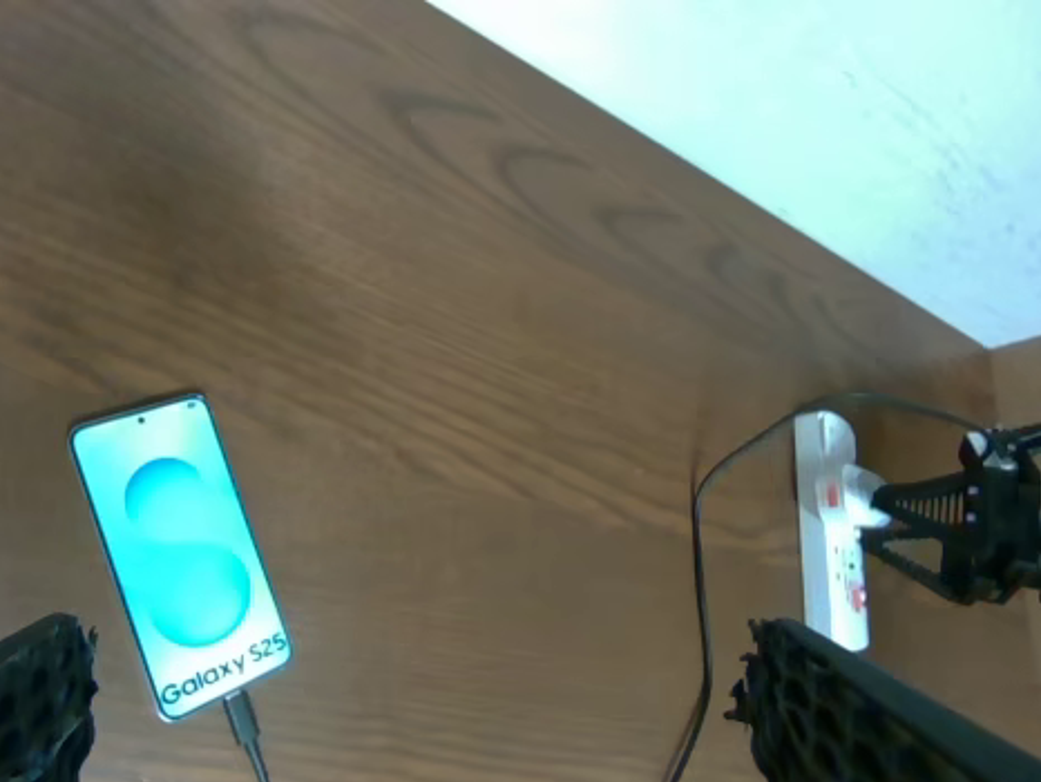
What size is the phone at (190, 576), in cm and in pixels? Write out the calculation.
Real size ~ 14.7 cm
Endpoints: (134, 408), (229, 694)
Apparent size = sqrt((229 - 134)**2 + (694 - 408)**2) = 301 px
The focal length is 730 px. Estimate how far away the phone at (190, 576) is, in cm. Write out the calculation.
Depth = focal length * real size / apparent size = 730 * 14.7 / 301 = 35.7 cm
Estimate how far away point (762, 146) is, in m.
0.645
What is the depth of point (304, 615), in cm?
38.7
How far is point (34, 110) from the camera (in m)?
0.370
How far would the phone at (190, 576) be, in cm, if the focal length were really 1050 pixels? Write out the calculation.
Depth = focal length * real size / apparent size = 1050 * 14.7 / 301 = 51.3 cm
